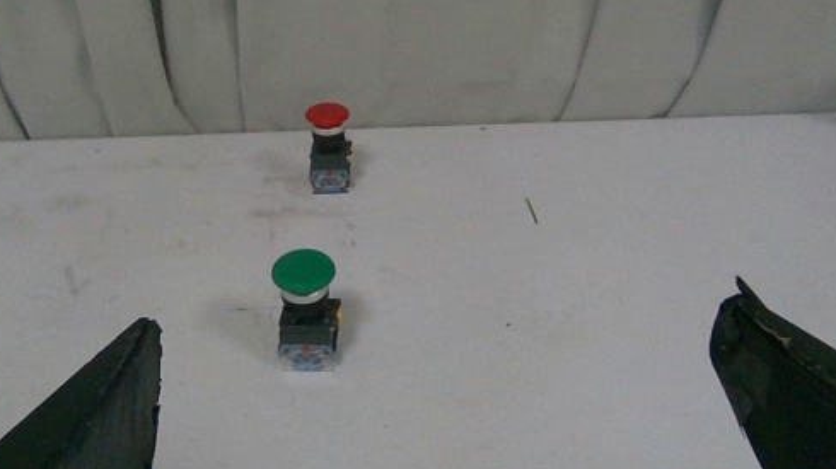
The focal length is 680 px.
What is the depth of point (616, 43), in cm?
65.3
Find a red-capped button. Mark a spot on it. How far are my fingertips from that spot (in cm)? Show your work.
Where the fingertips would meet: at (411, 321), depth ≈ 10.0 cm
Red-capped button: at (325, 116), depth ≈ 58.1 cm
Ahead = object depth - fingertip depth = 58.1 - 10.0 = 48.1 cm
Right of the fingertips ≈ -3.6 cm
Down from the fingertips ≈ -6.7 cm
Distance = √(ahead² + right² + down²) = √(48.1² + (-3.6)² + (-6.7)²) = 48.7 cm
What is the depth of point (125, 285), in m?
0.507
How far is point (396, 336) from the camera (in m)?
0.455
